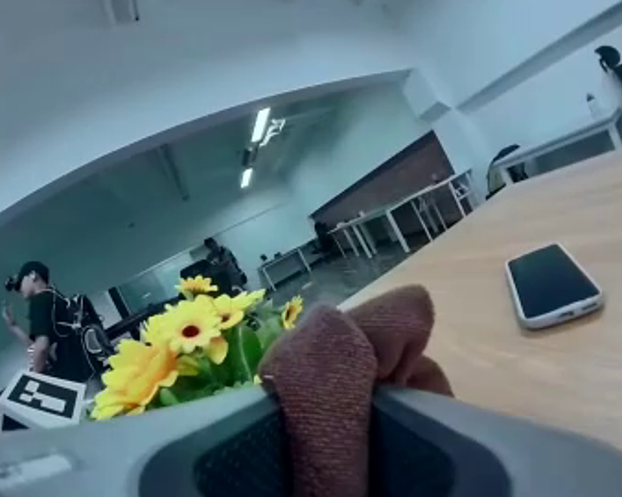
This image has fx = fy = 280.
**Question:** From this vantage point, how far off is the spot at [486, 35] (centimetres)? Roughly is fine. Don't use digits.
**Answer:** Two hundred four centimetres.

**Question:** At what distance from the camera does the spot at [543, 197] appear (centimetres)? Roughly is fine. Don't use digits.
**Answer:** Fifty-three centimetres.

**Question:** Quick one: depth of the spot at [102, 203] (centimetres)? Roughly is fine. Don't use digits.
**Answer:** Four hundred eighty-seven centimetres.

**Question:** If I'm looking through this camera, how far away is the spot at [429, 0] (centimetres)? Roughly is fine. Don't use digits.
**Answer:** Two hundred twenty-six centimetres.

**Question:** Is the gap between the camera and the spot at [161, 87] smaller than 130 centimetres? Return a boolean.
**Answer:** False

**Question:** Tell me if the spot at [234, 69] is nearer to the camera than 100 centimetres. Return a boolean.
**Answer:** False

